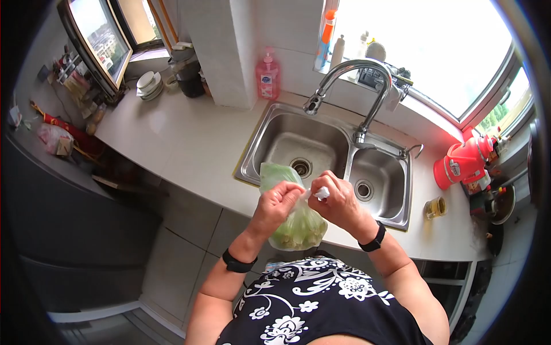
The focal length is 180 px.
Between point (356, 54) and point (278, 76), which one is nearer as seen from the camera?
point (356, 54)

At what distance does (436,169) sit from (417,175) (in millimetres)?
163

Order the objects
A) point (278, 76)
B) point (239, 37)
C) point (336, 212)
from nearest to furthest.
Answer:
point (336, 212) → point (239, 37) → point (278, 76)

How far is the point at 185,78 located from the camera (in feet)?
2.320

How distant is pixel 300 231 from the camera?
12.82 inches

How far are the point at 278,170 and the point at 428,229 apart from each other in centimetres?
76.5

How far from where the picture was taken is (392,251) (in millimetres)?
270

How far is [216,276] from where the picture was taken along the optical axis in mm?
285

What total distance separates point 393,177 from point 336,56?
61.3cm

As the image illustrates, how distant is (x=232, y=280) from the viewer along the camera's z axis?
293 mm

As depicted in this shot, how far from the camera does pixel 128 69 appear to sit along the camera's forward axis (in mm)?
1002

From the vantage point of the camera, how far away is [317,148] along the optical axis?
0.917m

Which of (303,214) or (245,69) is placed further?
(245,69)

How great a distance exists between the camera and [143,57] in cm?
93.4

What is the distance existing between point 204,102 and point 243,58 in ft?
1.221

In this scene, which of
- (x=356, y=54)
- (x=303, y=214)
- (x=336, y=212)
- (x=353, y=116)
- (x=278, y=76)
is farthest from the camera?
(x=353, y=116)

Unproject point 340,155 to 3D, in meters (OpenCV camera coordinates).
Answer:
(0.323, -0.046, 0.813)

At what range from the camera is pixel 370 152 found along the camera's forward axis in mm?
814

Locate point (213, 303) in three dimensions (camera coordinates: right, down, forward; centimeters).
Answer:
(-11.8, 26.9, 25.0)

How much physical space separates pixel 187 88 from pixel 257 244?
2.653 feet

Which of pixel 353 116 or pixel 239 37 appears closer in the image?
pixel 239 37

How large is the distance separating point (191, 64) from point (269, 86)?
0.390 meters

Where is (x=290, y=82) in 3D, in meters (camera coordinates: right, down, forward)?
(0.079, -0.399, 0.786)
